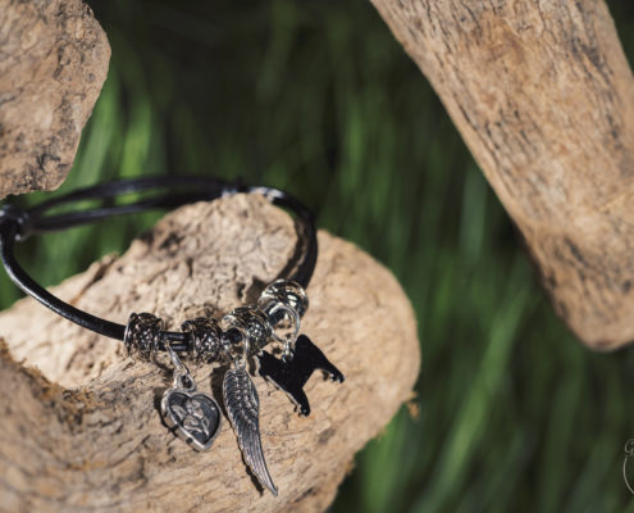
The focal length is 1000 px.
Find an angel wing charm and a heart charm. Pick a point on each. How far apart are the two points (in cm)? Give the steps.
Angel wing charm: pixel (246, 422), depth ≈ 21.0 cm
Heart charm: pixel (191, 413), depth ≈ 20.7 cm
Difference in the image plane ≈ 1.1 cm
Depth difference = 21.0 − 20.7 = 0.3 cm
Distance = √(difference in the image plane² + depth difference²) = √(1.1² + 0.3²) = 1.1 cm
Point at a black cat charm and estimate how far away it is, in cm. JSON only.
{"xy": [297, 371], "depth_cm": 22.3}
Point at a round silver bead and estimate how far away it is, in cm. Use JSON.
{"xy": [142, 335], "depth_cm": 21.6}
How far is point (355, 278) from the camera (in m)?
0.256
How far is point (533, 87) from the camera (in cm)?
23.7
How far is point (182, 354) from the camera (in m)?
0.216
